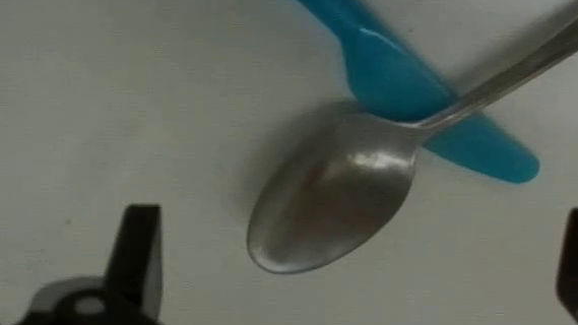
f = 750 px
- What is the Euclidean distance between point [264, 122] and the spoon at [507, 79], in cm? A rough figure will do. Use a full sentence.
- In the real scene, point [264, 122] and the spoon at [507, 79] are separated by 8 centimeters, point to point.
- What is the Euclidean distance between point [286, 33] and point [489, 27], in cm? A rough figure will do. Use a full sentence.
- In the real scene, point [286, 33] and point [489, 27] are separated by 6 centimeters, point to point.
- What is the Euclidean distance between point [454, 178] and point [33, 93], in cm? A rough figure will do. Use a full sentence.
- In the real scene, point [454, 178] and point [33, 93] are separated by 14 centimeters, point to point.
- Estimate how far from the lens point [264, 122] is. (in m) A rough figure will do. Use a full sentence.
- Measured from the camera, point [264, 122] is 0.24 meters away.
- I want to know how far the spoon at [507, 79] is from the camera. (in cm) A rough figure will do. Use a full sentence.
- The spoon at [507, 79] lies at roughly 25 centimeters from the camera.
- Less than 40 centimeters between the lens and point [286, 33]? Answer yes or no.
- Yes
